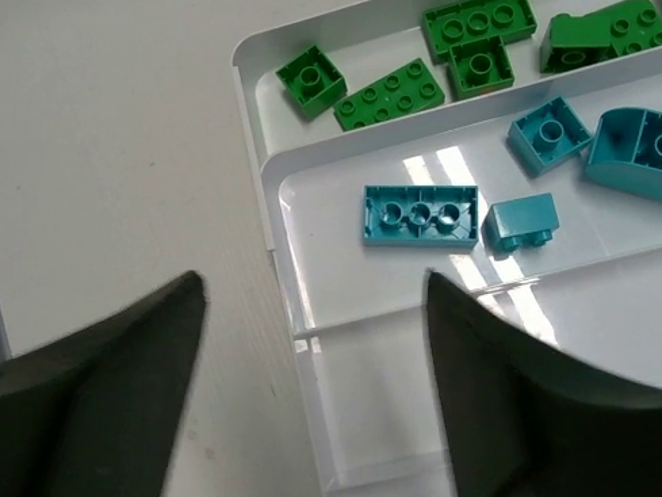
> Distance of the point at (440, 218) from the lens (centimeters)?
I'd estimate 29.6 cm.
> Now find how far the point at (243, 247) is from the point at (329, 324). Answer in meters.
Looks like 0.075 m.
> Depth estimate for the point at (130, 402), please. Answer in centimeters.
I'd estimate 9.6 cm.
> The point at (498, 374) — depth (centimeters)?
Its depth is about 8.4 cm.
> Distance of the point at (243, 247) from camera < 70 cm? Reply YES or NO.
YES
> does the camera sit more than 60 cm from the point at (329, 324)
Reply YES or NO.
NO
